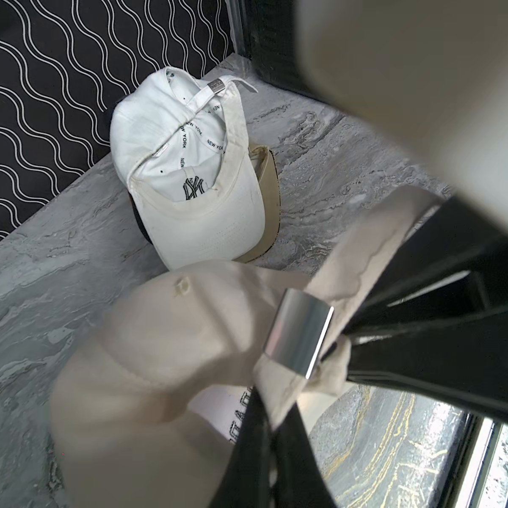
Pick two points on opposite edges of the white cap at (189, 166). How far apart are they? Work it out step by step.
Physical size ≈ 16.7 cm
Opposite edges: (117, 172), (250, 162)
Size in the image = √((250 - 117)² + (172 - 162)²) = 133 px
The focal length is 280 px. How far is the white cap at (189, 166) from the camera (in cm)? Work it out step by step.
Distance from the camera = focal length × physical size / size in the image = 280 × 16.7 / 133 = 35.2 cm
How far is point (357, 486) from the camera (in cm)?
30.9
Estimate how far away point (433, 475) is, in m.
0.309
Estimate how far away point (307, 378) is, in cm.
7.8
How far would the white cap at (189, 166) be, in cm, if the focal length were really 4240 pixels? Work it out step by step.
Distance from the camera = focal length × physical size / size in the image = 4240 × 16.7 / 133 = 532.4 cm
